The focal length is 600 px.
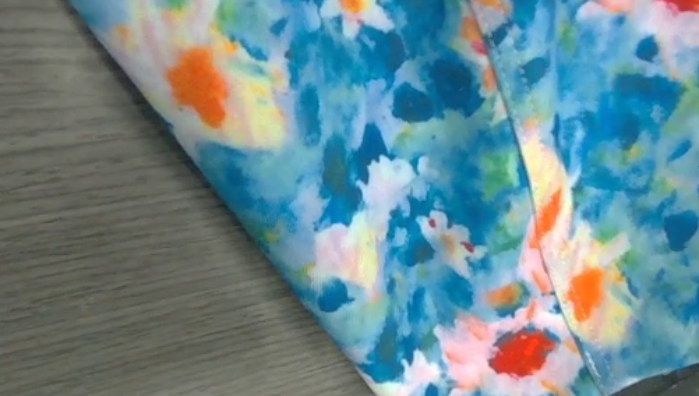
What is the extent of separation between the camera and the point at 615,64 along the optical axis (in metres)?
0.19

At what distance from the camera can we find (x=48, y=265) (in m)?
0.14

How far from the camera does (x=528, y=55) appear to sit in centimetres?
15.8

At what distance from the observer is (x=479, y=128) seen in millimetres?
165

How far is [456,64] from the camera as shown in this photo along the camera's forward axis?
6.19 inches

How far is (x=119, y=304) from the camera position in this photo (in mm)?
153

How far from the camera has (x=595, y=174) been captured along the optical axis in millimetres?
202

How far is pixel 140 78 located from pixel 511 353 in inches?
5.82

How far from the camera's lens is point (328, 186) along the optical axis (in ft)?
0.49

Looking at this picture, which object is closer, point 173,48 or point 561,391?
point 173,48

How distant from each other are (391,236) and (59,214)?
8.3cm

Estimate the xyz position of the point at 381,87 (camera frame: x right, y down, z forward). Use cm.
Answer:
(0.8, -2.8, 15.4)

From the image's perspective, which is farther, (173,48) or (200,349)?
(200,349)

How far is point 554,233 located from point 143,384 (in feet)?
0.43

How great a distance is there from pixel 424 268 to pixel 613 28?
92mm

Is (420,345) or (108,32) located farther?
(420,345)

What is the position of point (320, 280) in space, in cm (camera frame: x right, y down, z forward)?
(-0.7, 2.2, 15.7)
